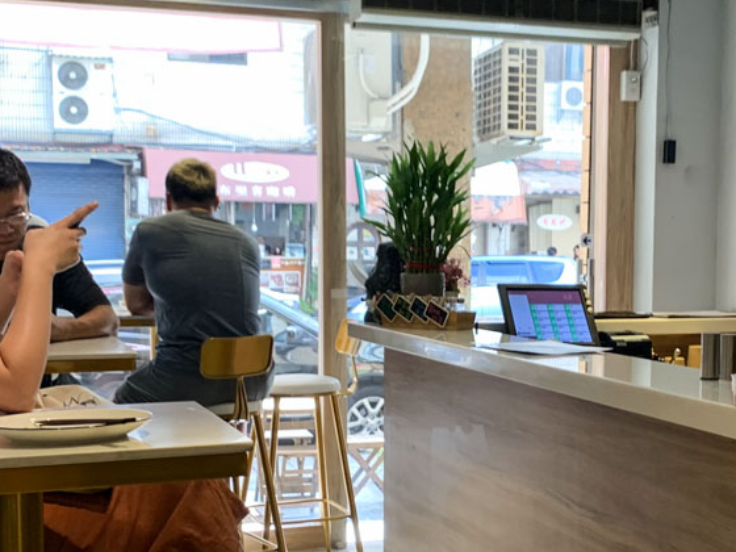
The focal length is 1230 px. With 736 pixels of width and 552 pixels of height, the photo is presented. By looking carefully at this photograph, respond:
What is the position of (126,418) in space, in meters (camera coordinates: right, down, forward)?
(-0.45, 0.27, 2.33)

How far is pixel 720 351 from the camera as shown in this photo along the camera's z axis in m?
2.14

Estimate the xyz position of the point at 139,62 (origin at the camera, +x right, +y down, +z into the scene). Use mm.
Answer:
(-1059, -993, 5995)

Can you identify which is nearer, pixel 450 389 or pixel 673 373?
pixel 673 373

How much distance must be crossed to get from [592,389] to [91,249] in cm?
406

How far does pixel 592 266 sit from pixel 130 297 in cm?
264

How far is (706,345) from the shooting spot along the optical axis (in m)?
2.15

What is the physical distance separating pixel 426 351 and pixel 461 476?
387 millimetres

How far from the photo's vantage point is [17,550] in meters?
2.26

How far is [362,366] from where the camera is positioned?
625 cm

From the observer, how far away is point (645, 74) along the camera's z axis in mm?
6325

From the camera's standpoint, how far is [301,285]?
613 centimetres

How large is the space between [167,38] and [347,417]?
2014 millimetres

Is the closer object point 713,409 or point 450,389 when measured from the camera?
point 713,409

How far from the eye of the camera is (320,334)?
610cm

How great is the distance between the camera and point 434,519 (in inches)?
137

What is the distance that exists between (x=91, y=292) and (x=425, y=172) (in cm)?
149

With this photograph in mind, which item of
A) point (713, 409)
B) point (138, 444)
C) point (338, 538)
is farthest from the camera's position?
point (338, 538)

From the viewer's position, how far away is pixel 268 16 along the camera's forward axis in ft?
19.8

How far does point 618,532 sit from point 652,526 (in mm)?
145

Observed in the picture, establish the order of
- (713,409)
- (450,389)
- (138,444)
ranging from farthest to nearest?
(450,389)
(138,444)
(713,409)

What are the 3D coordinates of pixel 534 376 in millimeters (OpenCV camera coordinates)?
(340, 205, 2480)

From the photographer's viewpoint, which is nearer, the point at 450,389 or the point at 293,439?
the point at 450,389
